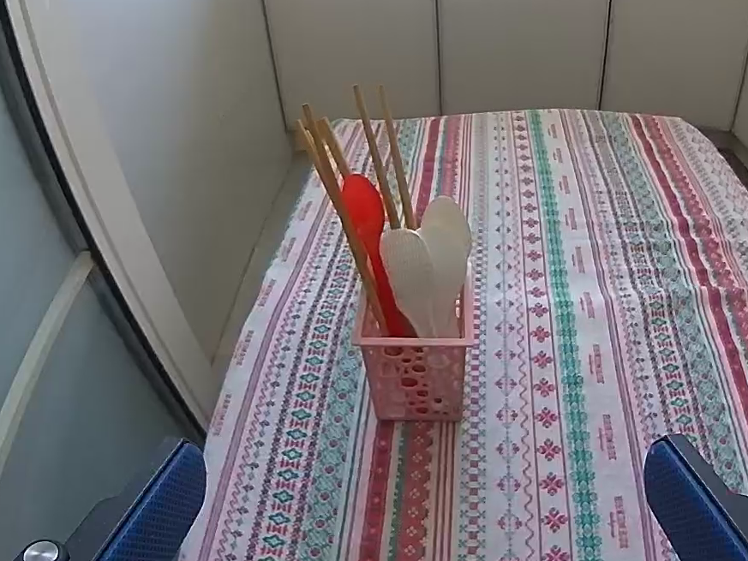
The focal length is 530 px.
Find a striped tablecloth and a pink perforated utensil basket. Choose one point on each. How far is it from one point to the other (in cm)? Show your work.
Striped tablecloth: at (595, 372), depth ~ 43.1 cm
Pink perforated utensil basket: at (416, 376), depth ~ 35.9 cm
Difference across the image ~ 15.1 cm
Depth difference = 43.1 - 35.9 = 7.2 cm
Total distance = sqrt(difference across the image**2 + depth difference**2) = sqrt(15.1**2 + 7.2**2) = 16.7 cm
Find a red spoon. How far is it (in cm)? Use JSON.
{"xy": [366, 218], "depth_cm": 34.0}
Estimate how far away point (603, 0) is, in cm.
104.7
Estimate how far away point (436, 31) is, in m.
1.123
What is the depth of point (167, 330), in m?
0.494
